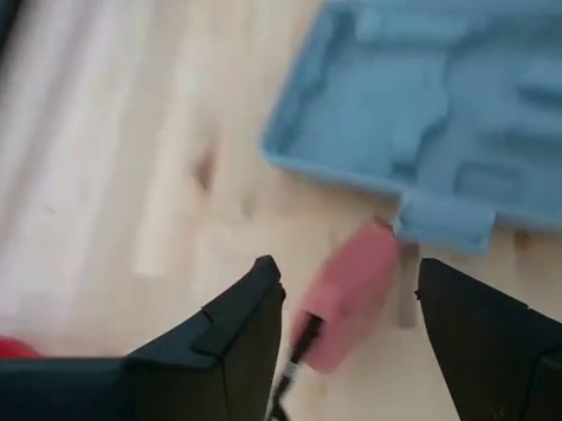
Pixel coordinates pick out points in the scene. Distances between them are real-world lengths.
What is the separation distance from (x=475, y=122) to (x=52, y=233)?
288 mm

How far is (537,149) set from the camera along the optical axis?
185 mm

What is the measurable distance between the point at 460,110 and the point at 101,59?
288 millimetres

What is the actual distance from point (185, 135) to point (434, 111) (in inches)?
6.59

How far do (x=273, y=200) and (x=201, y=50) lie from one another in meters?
0.143

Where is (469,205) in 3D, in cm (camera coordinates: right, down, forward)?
(8.9, -0.3, 17.4)

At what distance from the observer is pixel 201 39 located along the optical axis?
0.303 meters

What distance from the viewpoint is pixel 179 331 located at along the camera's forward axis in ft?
0.219

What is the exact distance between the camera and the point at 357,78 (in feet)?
0.763

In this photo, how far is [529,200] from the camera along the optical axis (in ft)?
0.585

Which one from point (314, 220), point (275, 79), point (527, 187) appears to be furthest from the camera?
point (275, 79)

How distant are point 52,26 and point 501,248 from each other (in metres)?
0.413

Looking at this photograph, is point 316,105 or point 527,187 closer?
point 527,187

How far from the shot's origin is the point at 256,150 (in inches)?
9.93

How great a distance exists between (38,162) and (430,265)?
1.045ft

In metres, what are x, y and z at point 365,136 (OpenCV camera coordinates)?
(0.049, -0.043, 0.219)

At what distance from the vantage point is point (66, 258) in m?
0.274

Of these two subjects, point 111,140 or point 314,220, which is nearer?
point 314,220

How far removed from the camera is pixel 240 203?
243 millimetres

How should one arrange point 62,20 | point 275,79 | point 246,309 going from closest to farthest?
point 246,309
point 275,79
point 62,20

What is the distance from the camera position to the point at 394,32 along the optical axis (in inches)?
8.89

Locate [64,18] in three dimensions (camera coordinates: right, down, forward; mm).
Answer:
(-195, -175, 369)

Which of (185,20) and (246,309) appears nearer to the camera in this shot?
(246,309)
